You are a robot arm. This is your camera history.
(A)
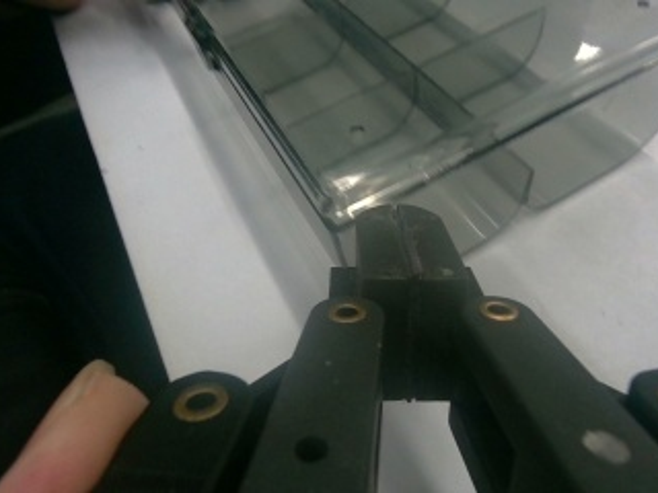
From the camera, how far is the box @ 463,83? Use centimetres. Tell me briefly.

Depth: 18.5 centimetres.

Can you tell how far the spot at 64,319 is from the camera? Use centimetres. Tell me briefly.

Estimated at 26.2 centimetres.

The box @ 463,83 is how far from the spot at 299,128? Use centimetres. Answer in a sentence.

The distance is about 7.2 centimetres.

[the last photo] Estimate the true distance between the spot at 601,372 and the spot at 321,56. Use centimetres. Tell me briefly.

Roughly 17.7 centimetres in a straight line.

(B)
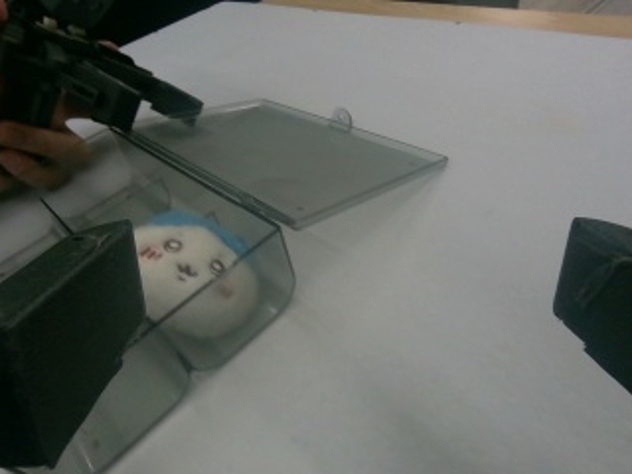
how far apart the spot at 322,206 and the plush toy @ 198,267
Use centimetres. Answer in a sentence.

I'd say 9.1 centimetres.

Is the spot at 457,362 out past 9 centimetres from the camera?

yes

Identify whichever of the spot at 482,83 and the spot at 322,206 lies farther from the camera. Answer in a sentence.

The more distant is the spot at 482,83.

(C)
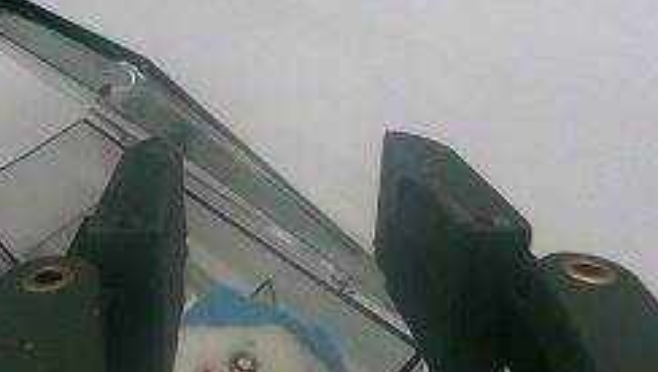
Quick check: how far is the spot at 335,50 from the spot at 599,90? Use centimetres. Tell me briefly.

About 14.0 centimetres.

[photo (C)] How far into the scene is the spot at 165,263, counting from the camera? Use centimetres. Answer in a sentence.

The camera is 7.7 centimetres from the spot at 165,263.

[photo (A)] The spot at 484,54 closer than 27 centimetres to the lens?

yes

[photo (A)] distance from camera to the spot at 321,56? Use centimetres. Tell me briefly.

Close to 21.4 centimetres.

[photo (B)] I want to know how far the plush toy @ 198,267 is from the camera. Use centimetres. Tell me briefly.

18.0 centimetres, roughly.

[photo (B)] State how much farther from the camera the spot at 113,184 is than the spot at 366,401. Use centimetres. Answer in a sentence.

It's 13.6 centimetres deeper.

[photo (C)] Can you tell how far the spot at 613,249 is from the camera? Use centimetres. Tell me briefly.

Somewhere near 23.1 centimetres.

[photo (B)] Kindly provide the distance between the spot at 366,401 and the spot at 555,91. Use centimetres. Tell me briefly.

Best guess: 25.9 centimetres.

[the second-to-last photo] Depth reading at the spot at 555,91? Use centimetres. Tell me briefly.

Approximately 29.8 centimetres.

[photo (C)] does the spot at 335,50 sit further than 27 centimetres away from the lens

yes

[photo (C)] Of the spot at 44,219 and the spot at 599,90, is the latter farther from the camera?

yes

